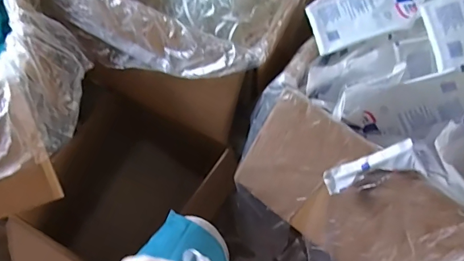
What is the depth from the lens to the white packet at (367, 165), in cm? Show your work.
Opposite edges: (324, 183), (413, 148)
Physical size parallel to the image plane ≈ 13.8 cm
Size in the image = sqrt((413 - 324)^2 + (183 - 148)^2) = 96 px
Focal length ≈ 390 px
Depth = focal length * physical size / size in the image = 390 * 13.8 / 96 = 56.1 cm
